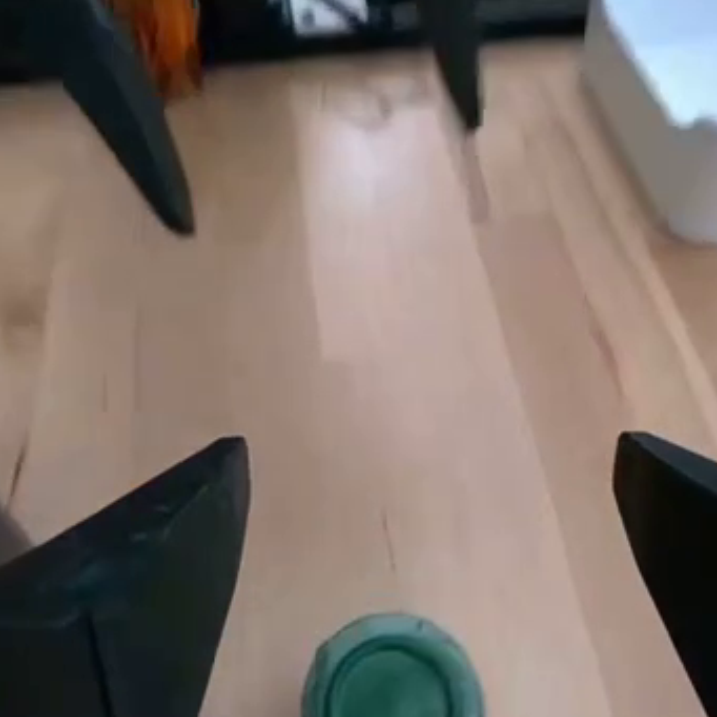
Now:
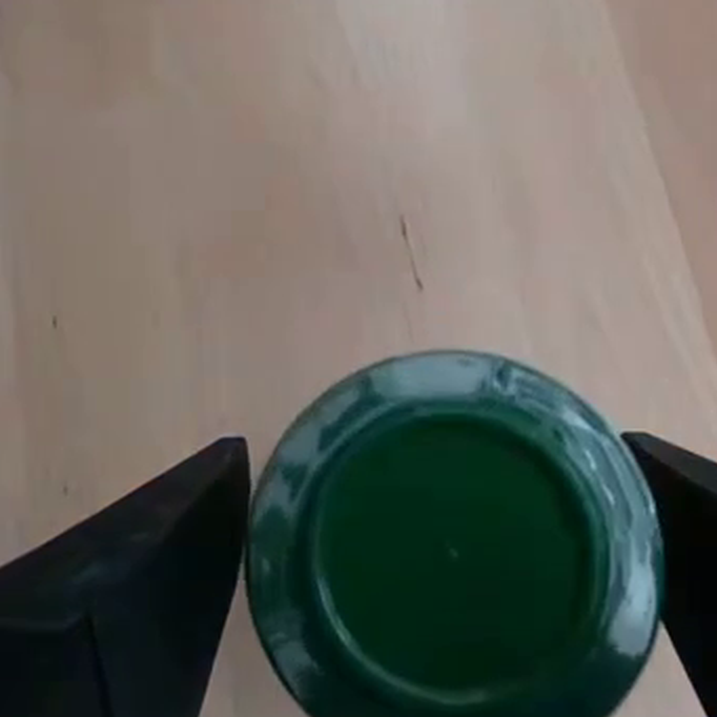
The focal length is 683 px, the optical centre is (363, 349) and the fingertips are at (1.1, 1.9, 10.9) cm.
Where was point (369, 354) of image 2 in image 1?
[358, 607]
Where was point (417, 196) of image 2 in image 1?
[395, 502]
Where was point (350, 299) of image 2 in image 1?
[347, 569]
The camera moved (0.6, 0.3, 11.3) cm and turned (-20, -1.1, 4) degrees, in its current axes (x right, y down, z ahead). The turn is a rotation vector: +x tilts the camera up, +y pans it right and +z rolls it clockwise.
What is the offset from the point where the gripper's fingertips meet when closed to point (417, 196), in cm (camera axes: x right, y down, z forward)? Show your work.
In image 1: (395, 502)
Lens distortion: small
Without the rotation = (395, 502) rotated by (20, 1.1, -4) degrees = (410, 258)
Parallax in y = 258 - 196 = 62 px
Pixels from centre = 258 - 349 = -91 px
Depth = (focal length · move down - pixels from centre · move ahead) / parallax = (683 · 0.3 - (-91) · 11.3) / 62 = (204.9 - (-1028.3)) / 62 = 1233.2 / 62 = 19.9 cm
Right of the camera = (x - centre x) · depth / focal length = (417 - 363) · 19.9 / 683 = 1.6 cm
Down from the camera = (y - centre y) · depth / focal length = (196 - 349) · 19.9 / 683 = -4.5 cm
Offset = (right, down, depth) - fingertips = (1.6, -4.5, 19.9) - (1.1, 1.9, 10.9) = (0.5, -6.4, 9.0) cm
Between the fingers? no
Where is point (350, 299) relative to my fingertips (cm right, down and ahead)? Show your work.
In image 1: (347, 569)
Lens distortion: small, but the shift is too small to rely on once the turn is undone
Depth by eye ≈ 19.0 cm
Right of the camera = (x - centre x) · depth / focal length = (350 - 363) · 19.0 / 683 = -0.4 cm
Down from the camera = (y - centre y) · depth / focal length = (299 - 349) · 19.0 / 683 = -1.4 cm
Offset = (right, down, depth) - fingertips = (-0.4, -1.4, 19.0) - (1.1, 1.9, 10.9) = (-1.5, -3.3, 8.1) cm
Between the fingers? no
